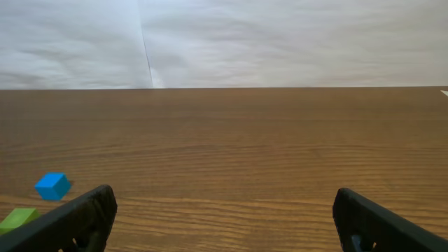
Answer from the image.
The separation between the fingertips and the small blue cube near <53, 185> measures 32 cm.
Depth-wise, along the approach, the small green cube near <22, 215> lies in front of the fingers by 11 cm.
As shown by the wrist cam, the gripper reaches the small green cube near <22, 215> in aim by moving down.
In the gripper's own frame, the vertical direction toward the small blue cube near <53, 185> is down.
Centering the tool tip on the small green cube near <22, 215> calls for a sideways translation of 24 cm left.
